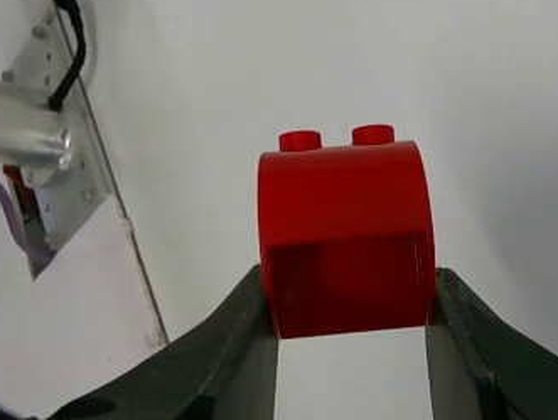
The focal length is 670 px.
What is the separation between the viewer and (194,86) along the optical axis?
1.567 feet

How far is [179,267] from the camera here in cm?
47.2

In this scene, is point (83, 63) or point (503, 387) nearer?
point (503, 387)

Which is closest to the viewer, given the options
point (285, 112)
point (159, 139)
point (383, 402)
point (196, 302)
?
point (383, 402)

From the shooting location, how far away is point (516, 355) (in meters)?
0.090

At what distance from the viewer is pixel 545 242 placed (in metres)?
0.293

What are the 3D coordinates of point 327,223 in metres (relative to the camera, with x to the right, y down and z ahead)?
(0.009, 0.002, 0.122)

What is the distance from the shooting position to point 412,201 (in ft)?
0.399

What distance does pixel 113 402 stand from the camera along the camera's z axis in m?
0.080

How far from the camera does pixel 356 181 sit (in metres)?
0.125

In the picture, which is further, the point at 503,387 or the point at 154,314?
the point at 154,314

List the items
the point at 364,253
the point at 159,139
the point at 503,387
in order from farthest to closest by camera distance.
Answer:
the point at 159,139
the point at 364,253
the point at 503,387

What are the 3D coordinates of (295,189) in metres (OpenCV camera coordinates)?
(0.003, -0.004, 0.125)

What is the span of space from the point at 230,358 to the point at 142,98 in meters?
0.448

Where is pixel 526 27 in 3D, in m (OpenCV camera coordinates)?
(0.120, -0.088, 0.306)

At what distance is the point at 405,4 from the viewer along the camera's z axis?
0.356 metres

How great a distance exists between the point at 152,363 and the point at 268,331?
0.106ft

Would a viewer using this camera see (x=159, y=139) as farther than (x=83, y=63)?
No

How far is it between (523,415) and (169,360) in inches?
1.95

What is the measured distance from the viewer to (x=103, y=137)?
553 mm

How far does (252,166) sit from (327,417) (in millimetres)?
161

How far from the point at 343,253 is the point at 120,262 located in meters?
0.410

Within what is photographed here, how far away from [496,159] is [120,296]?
1.010 feet
